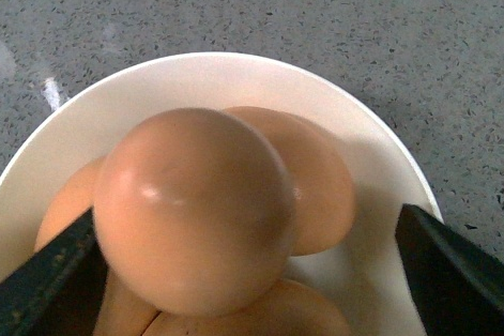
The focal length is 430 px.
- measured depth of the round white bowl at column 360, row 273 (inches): 5.0
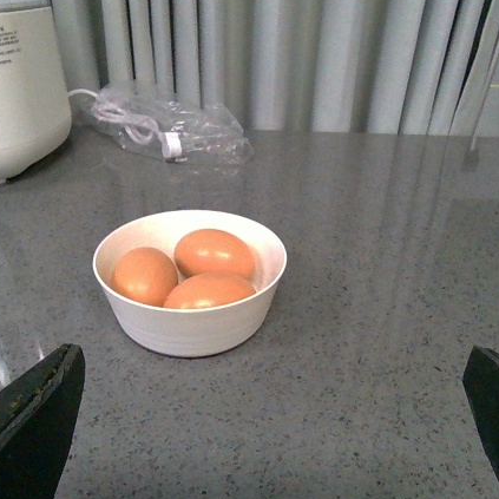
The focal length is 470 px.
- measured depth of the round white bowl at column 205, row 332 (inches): 10.2
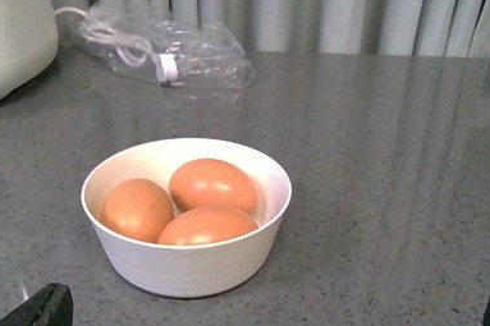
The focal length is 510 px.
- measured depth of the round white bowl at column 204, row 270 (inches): 10.1
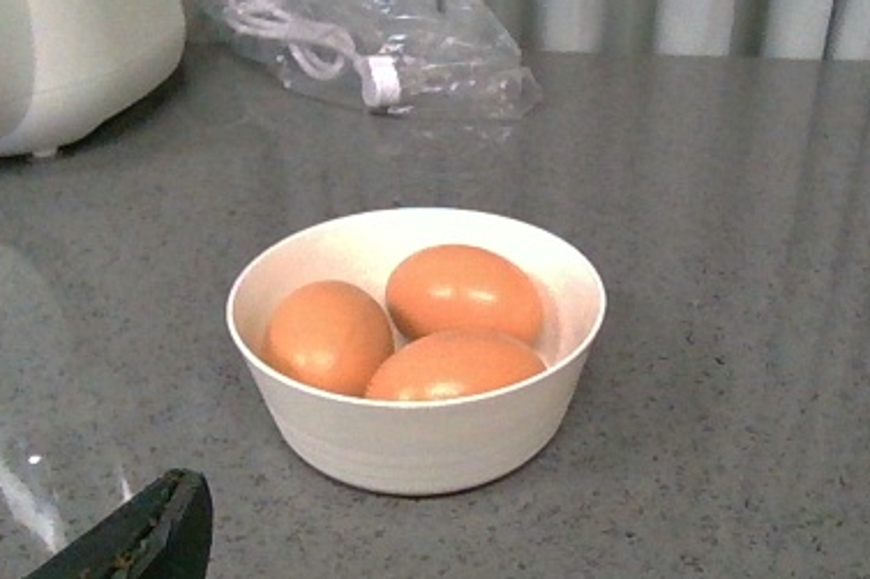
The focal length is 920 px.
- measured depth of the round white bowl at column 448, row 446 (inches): 10.2
